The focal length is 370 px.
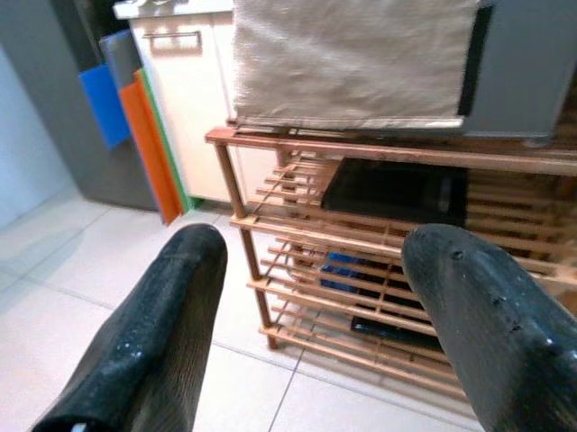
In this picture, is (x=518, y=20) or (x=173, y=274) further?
(x=518, y=20)

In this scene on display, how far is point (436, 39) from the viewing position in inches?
15.55

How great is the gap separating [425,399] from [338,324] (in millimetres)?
255

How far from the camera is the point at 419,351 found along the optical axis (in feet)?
2.67

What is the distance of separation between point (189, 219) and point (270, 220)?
2.680 feet

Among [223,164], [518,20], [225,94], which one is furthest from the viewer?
[225,94]

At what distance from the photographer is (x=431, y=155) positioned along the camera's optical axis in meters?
0.46

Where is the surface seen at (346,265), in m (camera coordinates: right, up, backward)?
(0.124, -0.112, -0.778)

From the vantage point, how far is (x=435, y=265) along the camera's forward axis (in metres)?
0.08

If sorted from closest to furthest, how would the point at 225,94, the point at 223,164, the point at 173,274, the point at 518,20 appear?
the point at 173,274, the point at 518,20, the point at 223,164, the point at 225,94

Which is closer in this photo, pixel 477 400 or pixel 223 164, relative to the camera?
pixel 477 400

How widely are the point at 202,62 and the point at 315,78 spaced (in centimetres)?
72.8

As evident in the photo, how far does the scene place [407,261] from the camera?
10.1 cm

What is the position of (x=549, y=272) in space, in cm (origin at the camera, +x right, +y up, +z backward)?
(38.7, -8.9, -54.0)

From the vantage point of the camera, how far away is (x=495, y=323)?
0.213ft

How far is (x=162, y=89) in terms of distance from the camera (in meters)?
1.20

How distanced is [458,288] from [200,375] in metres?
0.06

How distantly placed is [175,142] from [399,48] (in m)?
1.05

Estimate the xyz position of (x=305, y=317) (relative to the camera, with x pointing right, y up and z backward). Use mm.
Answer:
(45, -279, -970)

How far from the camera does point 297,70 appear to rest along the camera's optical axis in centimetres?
47.3

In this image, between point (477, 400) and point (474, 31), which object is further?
point (474, 31)

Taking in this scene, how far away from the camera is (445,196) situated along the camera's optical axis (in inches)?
25.43

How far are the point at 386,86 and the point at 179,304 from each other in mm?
434
